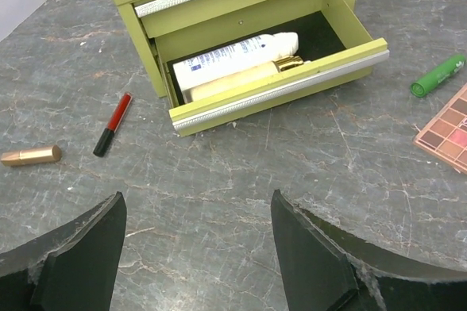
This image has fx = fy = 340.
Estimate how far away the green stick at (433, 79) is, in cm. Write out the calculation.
True span ≈ 7.1 cm
Endpoints: (413, 94), (464, 57)
Apparent span = √((464 - 413)² + (94 - 57)²) = 63 px
Distance from the camera = focal length · true span / apparent span = 340 · 7.1 / 63 = 38.3 cm
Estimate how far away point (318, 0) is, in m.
0.455
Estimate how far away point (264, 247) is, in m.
0.342
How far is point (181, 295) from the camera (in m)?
0.334
